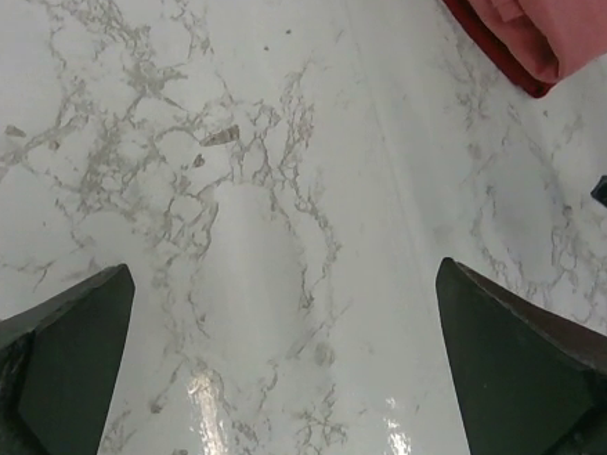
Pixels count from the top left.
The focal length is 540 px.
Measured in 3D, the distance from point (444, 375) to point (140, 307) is 18.7 centimetres.
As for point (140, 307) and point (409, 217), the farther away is point (409, 217).
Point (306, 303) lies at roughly 30.5 centimetres from the camera.
